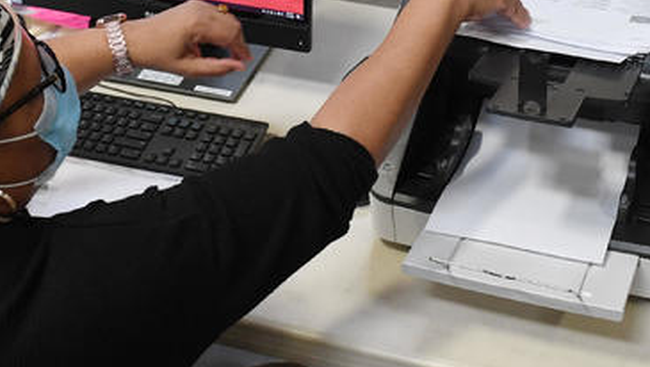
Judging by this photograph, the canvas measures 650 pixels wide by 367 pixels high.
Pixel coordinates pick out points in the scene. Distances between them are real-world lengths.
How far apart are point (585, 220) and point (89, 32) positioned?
25.5 inches

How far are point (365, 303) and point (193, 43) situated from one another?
0.41m

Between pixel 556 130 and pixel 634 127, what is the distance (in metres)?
0.09

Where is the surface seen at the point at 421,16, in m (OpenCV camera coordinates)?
(0.10, -0.18, 1.17)

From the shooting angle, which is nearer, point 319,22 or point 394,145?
point 394,145

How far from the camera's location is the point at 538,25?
4.30ft

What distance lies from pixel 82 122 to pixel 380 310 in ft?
1.68

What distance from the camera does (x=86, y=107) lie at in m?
1.49

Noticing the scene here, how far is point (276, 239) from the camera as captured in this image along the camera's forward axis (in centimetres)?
98

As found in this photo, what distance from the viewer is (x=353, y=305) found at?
4.12ft

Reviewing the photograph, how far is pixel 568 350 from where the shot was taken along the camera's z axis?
120 cm

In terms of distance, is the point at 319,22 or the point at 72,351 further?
the point at 319,22

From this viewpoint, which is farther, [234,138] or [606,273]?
[234,138]

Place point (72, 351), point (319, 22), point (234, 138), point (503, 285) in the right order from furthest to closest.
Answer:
point (319, 22)
point (234, 138)
point (503, 285)
point (72, 351)

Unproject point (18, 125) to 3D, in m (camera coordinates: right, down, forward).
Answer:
(-0.27, -0.05, 0.95)

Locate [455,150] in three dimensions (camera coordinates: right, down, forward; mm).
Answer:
(156, -40, 1319)

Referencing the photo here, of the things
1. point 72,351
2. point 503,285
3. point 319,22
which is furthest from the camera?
point 319,22

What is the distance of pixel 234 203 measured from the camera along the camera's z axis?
98 centimetres

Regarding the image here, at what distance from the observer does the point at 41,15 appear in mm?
1716

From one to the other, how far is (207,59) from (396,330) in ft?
1.42

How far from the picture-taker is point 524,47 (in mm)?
1274

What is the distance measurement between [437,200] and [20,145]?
507 mm

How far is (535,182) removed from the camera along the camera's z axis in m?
1.29
